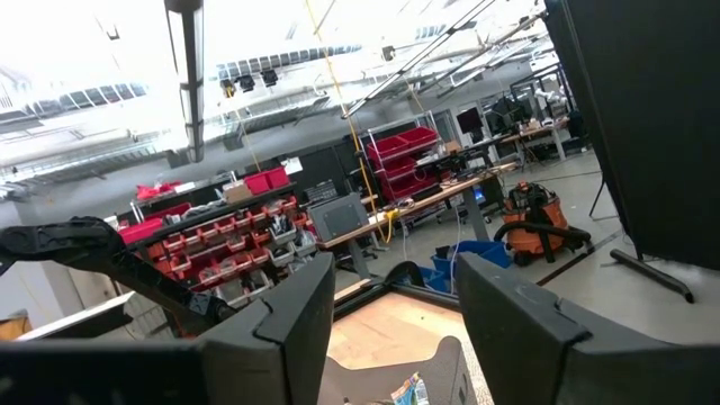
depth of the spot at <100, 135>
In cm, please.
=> 454.6 centimeters
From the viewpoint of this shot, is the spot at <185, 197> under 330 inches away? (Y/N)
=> Y
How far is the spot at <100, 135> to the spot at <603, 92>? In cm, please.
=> 529.0 centimeters
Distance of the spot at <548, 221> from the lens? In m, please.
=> 2.788 meters
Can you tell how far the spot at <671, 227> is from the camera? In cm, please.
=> 201.9 centimeters
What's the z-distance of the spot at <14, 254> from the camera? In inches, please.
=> 17.9 inches
